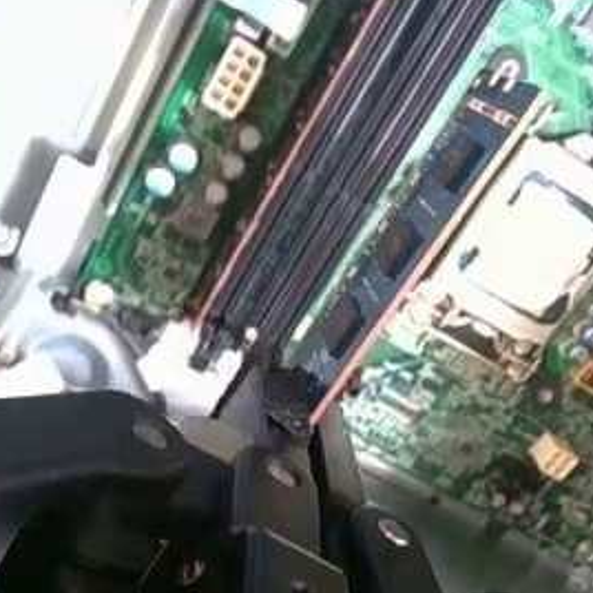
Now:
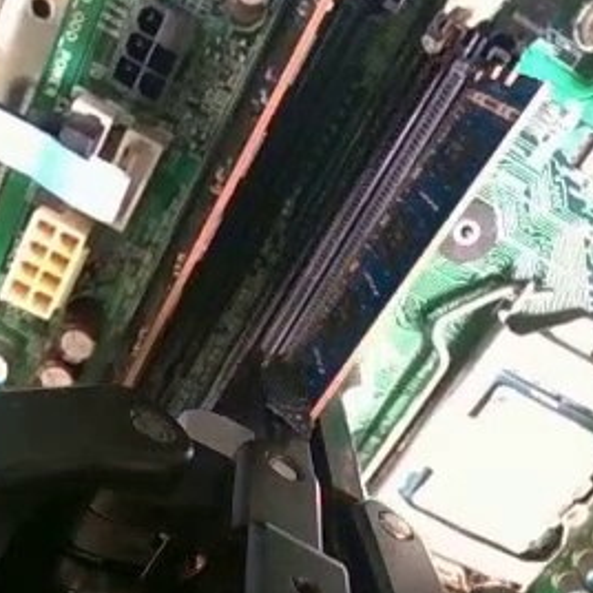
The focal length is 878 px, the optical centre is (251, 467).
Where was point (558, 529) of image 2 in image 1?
[565, 297]
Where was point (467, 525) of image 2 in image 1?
[502, 294]
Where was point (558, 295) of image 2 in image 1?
[568, 117]
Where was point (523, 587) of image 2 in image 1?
[539, 350]
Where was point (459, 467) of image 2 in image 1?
[499, 246]
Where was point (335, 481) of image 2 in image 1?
on the gripper
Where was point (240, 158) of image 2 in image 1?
out of view
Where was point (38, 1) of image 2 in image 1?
out of view
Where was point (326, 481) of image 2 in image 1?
on the gripper
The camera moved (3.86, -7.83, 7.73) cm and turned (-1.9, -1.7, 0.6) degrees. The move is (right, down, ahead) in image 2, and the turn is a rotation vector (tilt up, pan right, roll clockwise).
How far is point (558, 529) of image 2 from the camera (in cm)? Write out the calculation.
Same point in image 1: (565, 297)
Lens distortion: small
Without the rotation = (565, 297) rotated by (1.9, 1.7, -0.6) degrees = (595, 261)
Disparity in y = 261 − 529 = -268 px
Pixels from centre = 261 − 467 = -206 px
Depth = (focal length × move down − pixels from centre × move ahead) ÷ disparity = (878 × (-7.83) − (-206) × 7.73) ÷ (-268) = (-6874.74 − (-1592.38)) ÷ (-268) = -5282.36 ÷ (-268) = 19.7 cm
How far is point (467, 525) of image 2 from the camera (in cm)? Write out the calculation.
Same point in image 1: (502, 294)
Lens distortion: small
Without the rotation = (502, 294) rotated by (1.9, 1.7, -0.6) degrees = (530, 259)
Disparity in y = 259 − 525 = -266 px
Pixels from centre = 259 − 467 = -208 px
Depth = (focal length × move down − pixels from centre × move ahead) ÷ disparity = (878 × (-7.83) − (-208) × 7.73) ÷ (-266) = (-6874.74 − (-1607.84)) ÷ (-266) = -5266.9 ÷ (-266) = 19.8 cm
